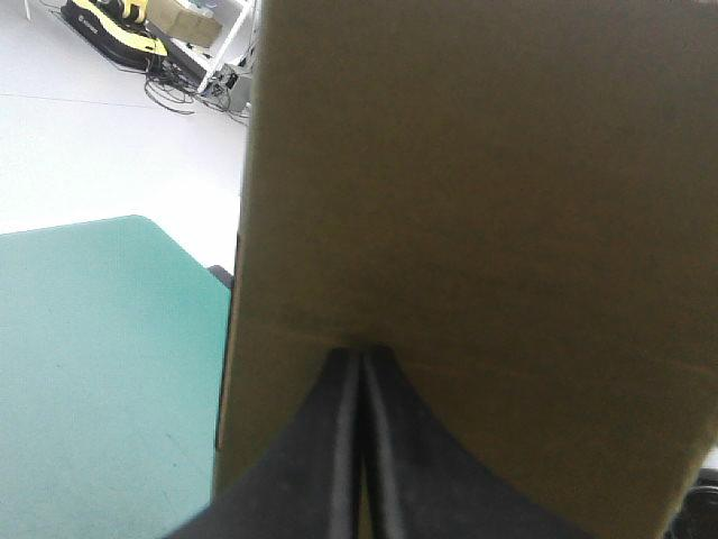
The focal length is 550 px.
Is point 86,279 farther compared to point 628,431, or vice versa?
point 86,279

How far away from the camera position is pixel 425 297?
114 mm

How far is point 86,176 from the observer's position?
8.120 ft

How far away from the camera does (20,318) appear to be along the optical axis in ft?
2.101

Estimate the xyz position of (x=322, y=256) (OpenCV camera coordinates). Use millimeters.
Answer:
(-7, 3, 113)

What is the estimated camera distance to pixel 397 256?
0.367 ft

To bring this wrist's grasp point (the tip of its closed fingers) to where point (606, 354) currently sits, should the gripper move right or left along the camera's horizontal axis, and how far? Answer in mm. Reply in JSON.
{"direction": "right", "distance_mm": 50}

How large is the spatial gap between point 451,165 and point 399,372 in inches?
1.57

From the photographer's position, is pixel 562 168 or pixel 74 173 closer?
pixel 562 168

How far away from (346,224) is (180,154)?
3.349m

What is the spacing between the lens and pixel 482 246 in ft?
0.360

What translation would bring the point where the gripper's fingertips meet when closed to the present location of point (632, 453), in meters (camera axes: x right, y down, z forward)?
(0.059, 0.015, 0.002)

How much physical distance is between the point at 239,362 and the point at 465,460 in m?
0.064

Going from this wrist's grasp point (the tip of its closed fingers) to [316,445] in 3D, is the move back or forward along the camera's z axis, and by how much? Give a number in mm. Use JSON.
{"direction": "back", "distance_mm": 41}

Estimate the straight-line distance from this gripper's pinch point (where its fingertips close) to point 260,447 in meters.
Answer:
0.031

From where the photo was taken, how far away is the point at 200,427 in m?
0.669

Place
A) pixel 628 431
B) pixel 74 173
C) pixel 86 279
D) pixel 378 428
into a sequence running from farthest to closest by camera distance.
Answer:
pixel 74 173
pixel 86 279
pixel 628 431
pixel 378 428

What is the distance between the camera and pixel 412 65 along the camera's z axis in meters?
0.099

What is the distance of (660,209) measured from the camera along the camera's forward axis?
10.4 centimetres

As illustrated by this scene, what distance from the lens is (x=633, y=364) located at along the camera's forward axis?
0.115m

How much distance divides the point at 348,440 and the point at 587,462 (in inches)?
2.74

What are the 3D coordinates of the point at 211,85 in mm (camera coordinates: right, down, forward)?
(-1149, -1253, 4477)

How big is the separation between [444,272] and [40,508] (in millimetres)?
530

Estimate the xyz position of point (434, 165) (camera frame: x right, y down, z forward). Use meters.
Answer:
(0.015, -0.014, 0.105)

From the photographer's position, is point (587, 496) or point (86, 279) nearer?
point (587, 496)

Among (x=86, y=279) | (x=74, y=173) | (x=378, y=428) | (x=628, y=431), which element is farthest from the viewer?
(x=74, y=173)

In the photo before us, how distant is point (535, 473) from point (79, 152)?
284.9cm
